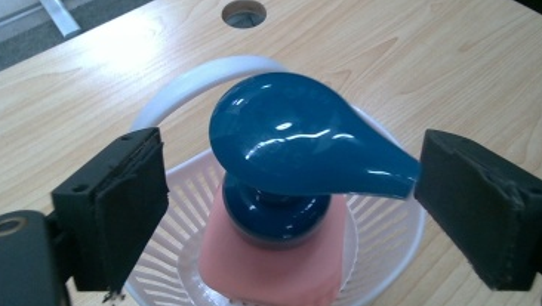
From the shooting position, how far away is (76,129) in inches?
10.90

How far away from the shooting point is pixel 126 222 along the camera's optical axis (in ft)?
0.254

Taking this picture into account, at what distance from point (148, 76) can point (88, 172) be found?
0.256m

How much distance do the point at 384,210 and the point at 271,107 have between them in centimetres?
11.9

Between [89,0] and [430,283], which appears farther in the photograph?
[89,0]

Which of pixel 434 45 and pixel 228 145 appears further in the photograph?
pixel 434 45

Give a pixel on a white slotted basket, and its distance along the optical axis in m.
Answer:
[394,268], 0.132 m

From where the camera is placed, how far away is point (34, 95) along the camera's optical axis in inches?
11.62

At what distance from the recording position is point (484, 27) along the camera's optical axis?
34.1 centimetres

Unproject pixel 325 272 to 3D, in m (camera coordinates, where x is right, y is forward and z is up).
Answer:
(0.023, 0.135, -0.051)

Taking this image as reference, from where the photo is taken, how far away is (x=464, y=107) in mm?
289

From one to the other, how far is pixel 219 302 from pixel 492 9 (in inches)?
16.06

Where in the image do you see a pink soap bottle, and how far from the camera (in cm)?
(276, 277), 13.1 cm

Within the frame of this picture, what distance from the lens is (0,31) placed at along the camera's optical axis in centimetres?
124.5

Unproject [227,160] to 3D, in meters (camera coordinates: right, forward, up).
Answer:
(-0.010, 0.077, -0.002)

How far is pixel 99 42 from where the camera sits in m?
0.329

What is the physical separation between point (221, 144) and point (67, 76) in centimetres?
30.4

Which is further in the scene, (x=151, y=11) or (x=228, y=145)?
(x=151, y=11)

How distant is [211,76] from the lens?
116 mm
